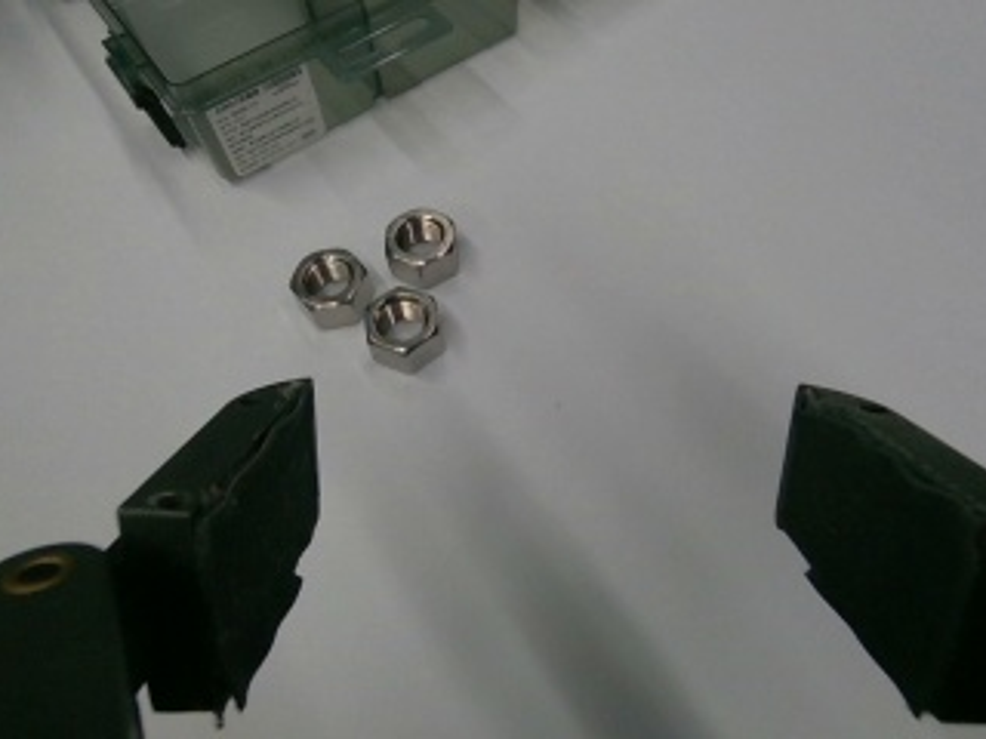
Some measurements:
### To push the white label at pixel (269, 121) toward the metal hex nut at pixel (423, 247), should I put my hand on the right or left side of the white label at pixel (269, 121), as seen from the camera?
Left.

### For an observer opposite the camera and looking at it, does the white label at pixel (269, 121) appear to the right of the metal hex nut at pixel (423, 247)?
Yes.

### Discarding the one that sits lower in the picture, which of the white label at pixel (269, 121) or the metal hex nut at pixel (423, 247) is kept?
The white label.

